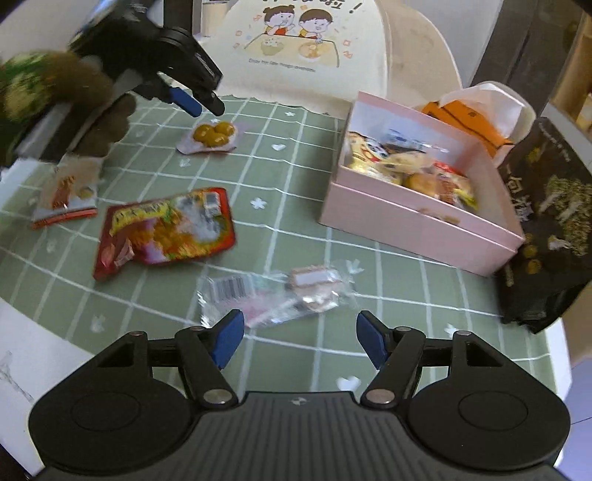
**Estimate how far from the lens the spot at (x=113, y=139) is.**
19.3 centimetres.

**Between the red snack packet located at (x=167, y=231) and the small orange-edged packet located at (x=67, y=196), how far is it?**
14.6 centimetres.

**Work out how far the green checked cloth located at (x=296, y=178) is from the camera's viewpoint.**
29.4 centimetres.

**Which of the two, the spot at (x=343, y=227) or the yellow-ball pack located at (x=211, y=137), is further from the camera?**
The yellow-ball pack located at (x=211, y=137).

